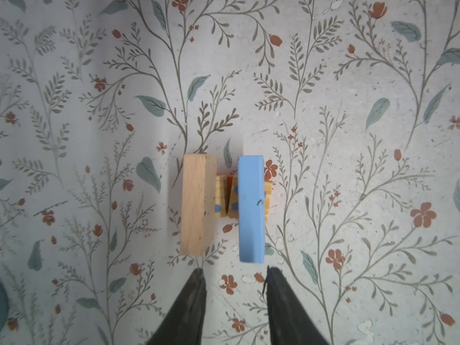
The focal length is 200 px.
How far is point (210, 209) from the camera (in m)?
0.134
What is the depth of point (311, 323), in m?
0.061
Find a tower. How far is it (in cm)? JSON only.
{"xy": [226, 202], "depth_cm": 15.3}
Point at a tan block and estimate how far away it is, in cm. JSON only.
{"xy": [197, 204], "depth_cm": 12.2}
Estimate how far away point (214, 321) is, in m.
0.185
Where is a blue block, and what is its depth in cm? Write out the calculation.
Location: (250, 208)
Opposite edges: (238, 210), (264, 209)
Size in the image = √((264 - 238)² + (210 - 209)²) = 26 px
Actual size ≈ 1.6 cm
Distance = focal length · actual size / size in the image = 200 · 1.6 / 26 = 12.3 cm
